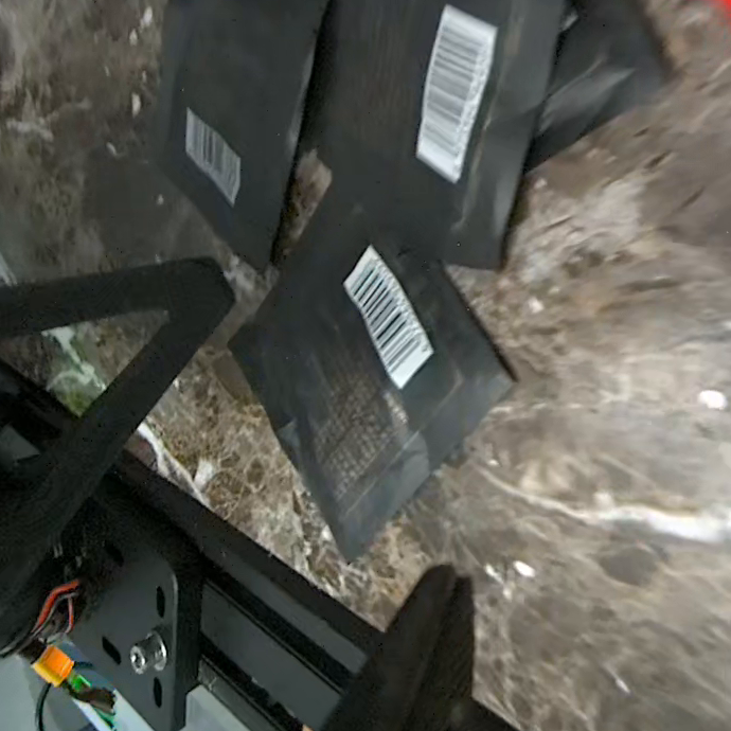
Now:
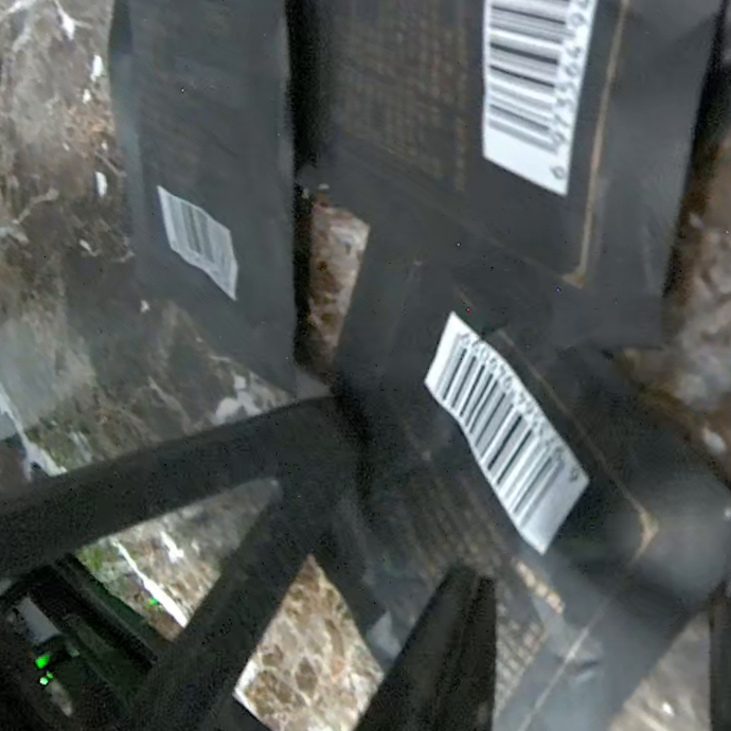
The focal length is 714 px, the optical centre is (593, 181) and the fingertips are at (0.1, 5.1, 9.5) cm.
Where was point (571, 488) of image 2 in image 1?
[422, 355]
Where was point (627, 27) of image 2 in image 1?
[498, 100]
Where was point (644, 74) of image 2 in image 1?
[504, 127]
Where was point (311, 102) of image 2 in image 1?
[317, 99]
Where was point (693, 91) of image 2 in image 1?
[525, 142]
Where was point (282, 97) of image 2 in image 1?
[300, 93]
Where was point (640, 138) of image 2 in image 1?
[498, 159]
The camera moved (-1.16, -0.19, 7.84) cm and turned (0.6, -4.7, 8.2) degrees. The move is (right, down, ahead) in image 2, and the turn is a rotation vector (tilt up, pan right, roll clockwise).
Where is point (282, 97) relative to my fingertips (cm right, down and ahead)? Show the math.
In image 1: (300, 93)
Lens distortion: small
Corrected for the turn = (300, 93) rotated by (-0.6, 4.7, -8.2) degrees = (358, 140)
Disparity in x = 358 - 282 = 76 px
Pixels from centre = 358 - 593 = -235 px
Depth = (focal length * move right - pixels from centre * move ahead) / disparity = (714 * (-1.16) - (-235) * 7.84) / 76 = (-828.24 - (-1842.4)) / 76 = 1014.16 / 76 = 13.3 cm
Right of the camera = (x - centre x) * depth / focal length = (282 - 593) * 13.3 / 714 = -5.8 cm
Down from the camera = (y - centre y) * depth / focal length = (97 - 181) * 13.3 / 714 = -1.6 cm
Offset = (right, down, depth) - fingertips = (-5.8, -1.6, 13.3) - (0.1, 5.1, 9.5) = (-5.9, -6.7, 3.8) cm
If I closed now, would that point be between the fingertips? no
